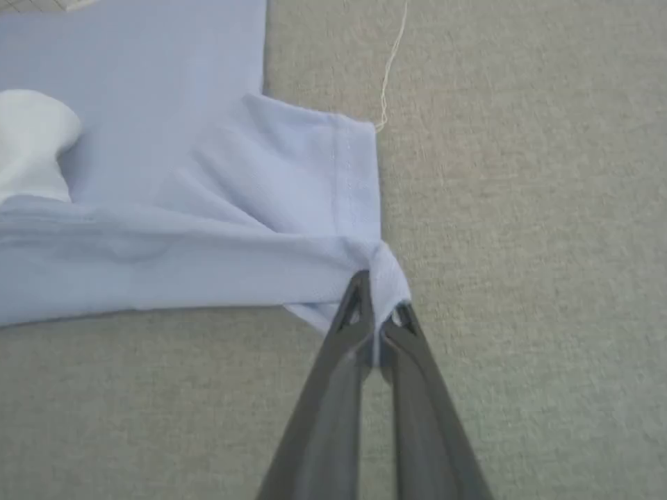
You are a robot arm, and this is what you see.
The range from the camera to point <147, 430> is 144 mm.
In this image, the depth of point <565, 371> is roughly 122 mm.
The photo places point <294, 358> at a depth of 140 mm.
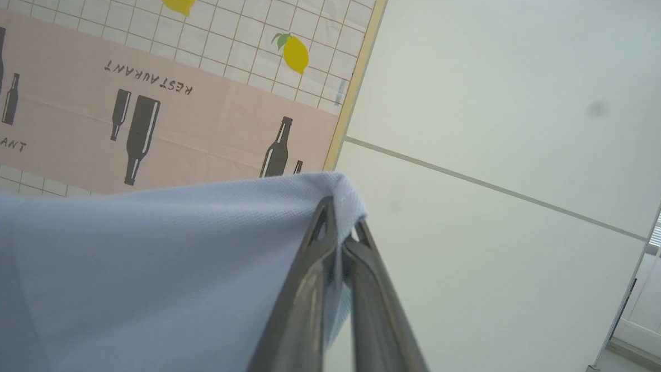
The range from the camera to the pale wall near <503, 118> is 730 mm.
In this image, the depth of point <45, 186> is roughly 544 mm.
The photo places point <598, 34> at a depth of 716 mm.
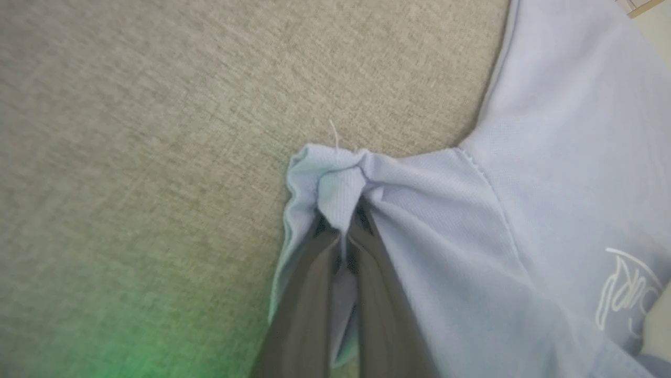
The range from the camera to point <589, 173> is 167 mm.
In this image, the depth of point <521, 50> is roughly 142 mm.
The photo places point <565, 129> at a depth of 162 mm.
